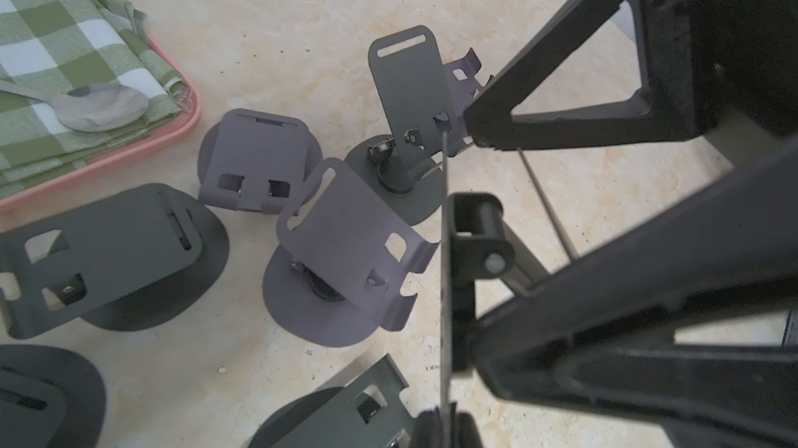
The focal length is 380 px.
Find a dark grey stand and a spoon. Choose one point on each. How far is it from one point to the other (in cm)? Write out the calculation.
Dark grey stand: pixel (138, 251), depth ≈ 20.6 cm
Spoon: pixel (96, 106), depth ≈ 23.7 cm
Difference in the image plane ≈ 9.5 cm
Depth difference = 23.7 - 20.6 = 3.1 cm
Straight-line distance = √(difference in the image plane² + depth difference²) = √(9.5² + 3.1²) = 10.0 cm
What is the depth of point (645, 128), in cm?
12.4
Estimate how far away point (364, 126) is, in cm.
32.9
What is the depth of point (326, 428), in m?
0.196
